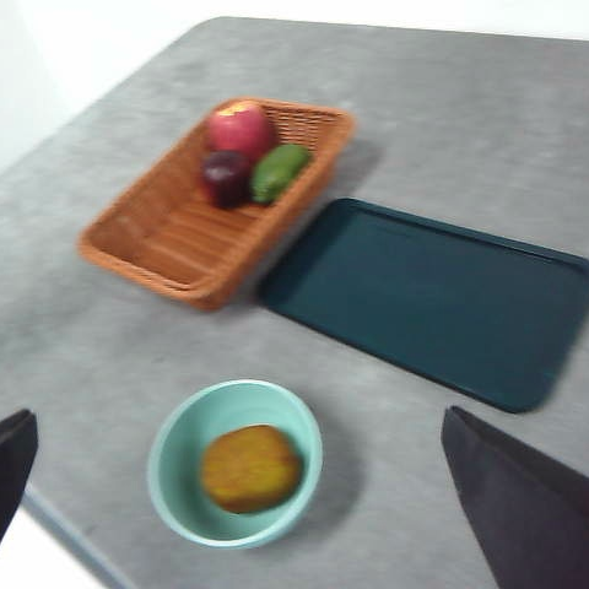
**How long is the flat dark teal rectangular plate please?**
263 mm

